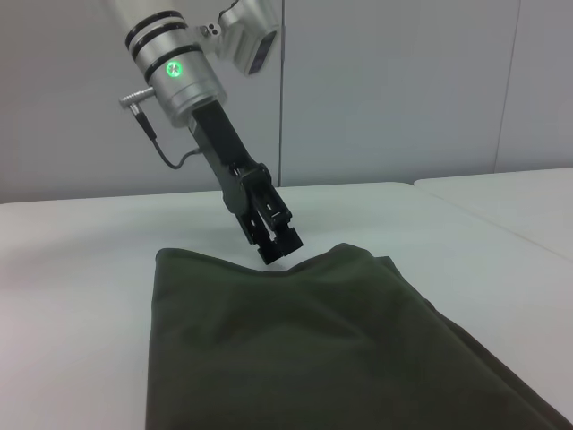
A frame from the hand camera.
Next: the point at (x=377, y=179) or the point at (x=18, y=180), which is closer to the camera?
point at (x=18, y=180)
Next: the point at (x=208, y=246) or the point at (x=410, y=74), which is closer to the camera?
point at (x=208, y=246)
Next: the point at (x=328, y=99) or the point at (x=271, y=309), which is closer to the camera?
point at (x=271, y=309)
